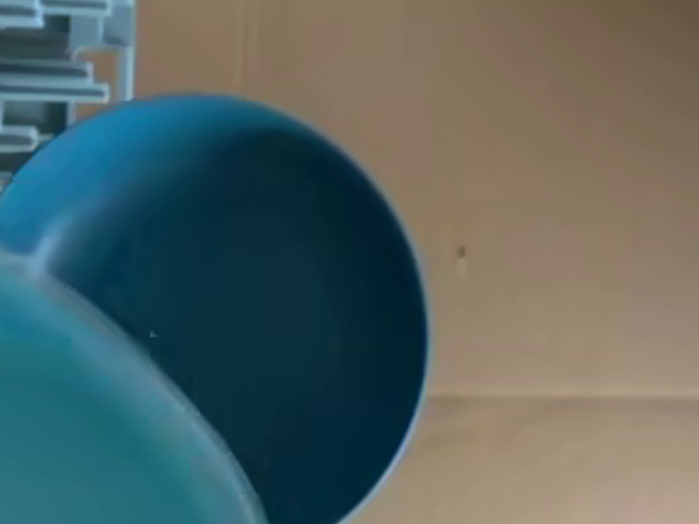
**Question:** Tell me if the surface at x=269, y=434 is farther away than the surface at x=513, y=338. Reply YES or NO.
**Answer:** NO

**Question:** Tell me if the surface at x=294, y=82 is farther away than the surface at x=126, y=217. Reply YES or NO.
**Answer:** YES

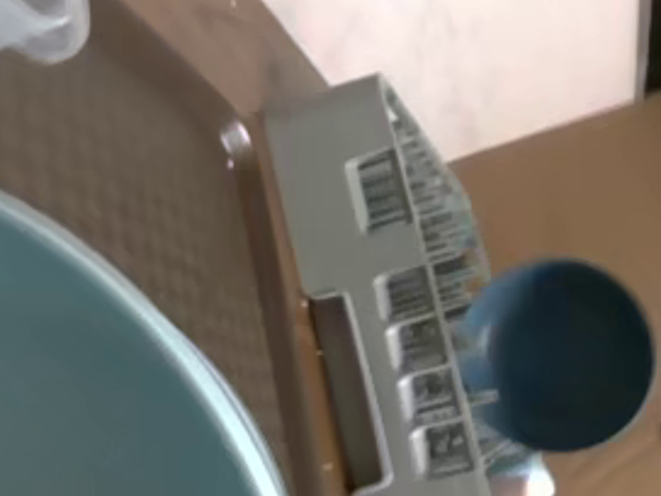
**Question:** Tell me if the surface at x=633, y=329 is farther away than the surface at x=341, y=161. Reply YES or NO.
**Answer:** YES

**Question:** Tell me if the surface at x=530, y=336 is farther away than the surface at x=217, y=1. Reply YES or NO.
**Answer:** YES

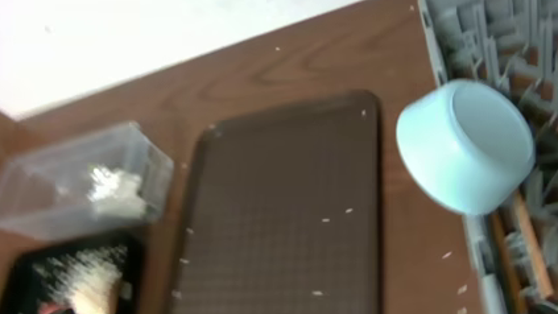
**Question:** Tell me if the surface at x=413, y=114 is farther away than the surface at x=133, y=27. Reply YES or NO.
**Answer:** NO

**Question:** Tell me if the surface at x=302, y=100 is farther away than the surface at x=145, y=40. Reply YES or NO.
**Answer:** NO

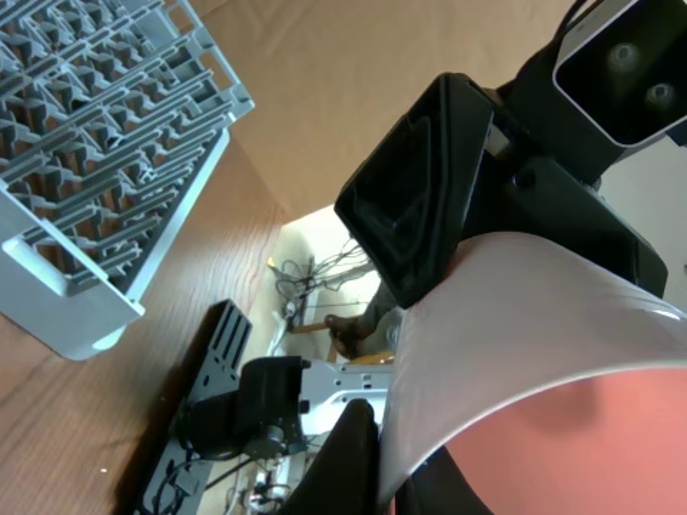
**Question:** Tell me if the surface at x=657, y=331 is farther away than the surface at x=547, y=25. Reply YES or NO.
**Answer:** NO

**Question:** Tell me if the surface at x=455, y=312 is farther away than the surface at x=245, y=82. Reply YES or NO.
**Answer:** NO

